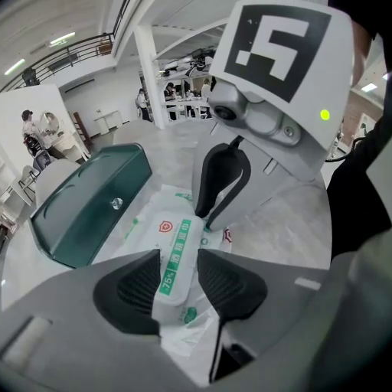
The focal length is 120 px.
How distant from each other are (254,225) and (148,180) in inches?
9.20

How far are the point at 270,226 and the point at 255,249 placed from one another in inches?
1.99

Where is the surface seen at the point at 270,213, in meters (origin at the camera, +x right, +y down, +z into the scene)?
(0.134, 0.031, 0.192)

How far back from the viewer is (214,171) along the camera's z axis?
138mm

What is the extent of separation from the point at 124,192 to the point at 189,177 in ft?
0.460

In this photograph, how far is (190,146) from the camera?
36.3cm

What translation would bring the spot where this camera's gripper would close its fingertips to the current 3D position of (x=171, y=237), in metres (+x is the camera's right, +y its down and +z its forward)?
(-0.019, -0.002, 0.016)

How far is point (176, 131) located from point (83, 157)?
10.831ft

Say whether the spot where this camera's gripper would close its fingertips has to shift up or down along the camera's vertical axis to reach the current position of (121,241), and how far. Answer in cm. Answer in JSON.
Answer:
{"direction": "down", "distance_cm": 2.5}

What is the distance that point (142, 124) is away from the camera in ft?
2.019

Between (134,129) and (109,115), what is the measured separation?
5.453 metres

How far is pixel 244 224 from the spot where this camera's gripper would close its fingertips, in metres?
0.109

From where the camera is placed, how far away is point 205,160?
130 millimetres

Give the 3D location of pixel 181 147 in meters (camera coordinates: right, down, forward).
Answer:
(-0.047, -0.162, 0.363)

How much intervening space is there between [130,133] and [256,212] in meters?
0.735

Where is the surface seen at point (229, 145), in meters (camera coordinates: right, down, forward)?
(0.038, -0.055, 0.120)

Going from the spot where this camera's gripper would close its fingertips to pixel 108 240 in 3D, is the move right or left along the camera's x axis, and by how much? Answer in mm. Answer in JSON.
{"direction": "left", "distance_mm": 135}

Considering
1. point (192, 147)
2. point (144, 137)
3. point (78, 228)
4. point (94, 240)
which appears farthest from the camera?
point (144, 137)

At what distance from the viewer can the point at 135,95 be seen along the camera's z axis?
373.9 centimetres

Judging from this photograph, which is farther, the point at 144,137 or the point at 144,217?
the point at 144,137

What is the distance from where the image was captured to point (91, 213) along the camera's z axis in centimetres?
12.6

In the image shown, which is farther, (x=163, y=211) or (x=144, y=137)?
(x=144, y=137)

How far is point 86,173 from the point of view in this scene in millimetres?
173

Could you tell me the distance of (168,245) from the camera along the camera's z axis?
0.122 meters

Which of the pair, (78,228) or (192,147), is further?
(192,147)

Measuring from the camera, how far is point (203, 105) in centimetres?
120.2

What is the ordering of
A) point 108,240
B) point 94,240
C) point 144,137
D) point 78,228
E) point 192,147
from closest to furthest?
1. point 78,228
2. point 94,240
3. point 108,240
4. point 192,147
5. point 144,137
